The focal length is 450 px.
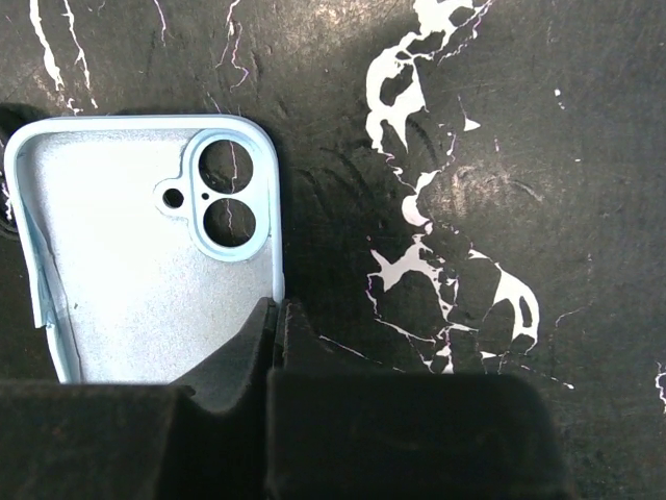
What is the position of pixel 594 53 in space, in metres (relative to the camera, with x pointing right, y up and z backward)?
(0.065, 0.049, -0.116)

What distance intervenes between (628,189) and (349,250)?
0.259 feet

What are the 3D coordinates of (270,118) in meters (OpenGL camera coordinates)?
(-0.019, 0.038, -0.131)

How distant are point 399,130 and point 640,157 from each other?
2.51 inches

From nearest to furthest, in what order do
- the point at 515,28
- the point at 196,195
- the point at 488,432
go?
the point at 488,432, the point at 515,28, the point at 196,195

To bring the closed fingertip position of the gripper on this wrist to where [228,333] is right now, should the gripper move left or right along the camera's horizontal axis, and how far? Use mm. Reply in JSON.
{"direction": "left", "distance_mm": 19}

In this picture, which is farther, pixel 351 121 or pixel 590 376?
pixel 590 376

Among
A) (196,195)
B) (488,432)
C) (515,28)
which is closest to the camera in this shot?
(488,432)

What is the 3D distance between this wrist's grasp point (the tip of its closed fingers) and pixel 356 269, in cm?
2.9

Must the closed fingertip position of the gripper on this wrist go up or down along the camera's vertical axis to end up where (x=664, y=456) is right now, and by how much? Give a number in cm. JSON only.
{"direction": "down", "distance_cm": 5.2}

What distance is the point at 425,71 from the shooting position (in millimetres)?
122

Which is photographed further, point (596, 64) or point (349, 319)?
point (349, 319)

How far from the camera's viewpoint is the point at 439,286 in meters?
0.14

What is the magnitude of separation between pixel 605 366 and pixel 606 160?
6.7 centimetres

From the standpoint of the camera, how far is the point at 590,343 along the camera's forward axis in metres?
0.15

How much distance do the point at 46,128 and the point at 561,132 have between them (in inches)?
5.84

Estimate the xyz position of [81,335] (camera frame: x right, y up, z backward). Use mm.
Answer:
(-95, -32, -162)

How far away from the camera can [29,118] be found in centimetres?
13.8

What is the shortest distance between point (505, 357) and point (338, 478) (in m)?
0.14

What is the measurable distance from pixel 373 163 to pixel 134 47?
7.7cm

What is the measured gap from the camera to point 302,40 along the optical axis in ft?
0.40

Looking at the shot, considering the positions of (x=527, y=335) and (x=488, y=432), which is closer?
(x=488, y=432)

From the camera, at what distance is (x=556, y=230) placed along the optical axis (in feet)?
0.44

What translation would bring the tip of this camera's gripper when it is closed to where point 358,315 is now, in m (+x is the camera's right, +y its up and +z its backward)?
(0.026, -0.003, -0.004)

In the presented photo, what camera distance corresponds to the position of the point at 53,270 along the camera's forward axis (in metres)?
0.15

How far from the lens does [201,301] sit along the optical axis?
0.501 feet

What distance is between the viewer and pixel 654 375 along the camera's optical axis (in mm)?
148
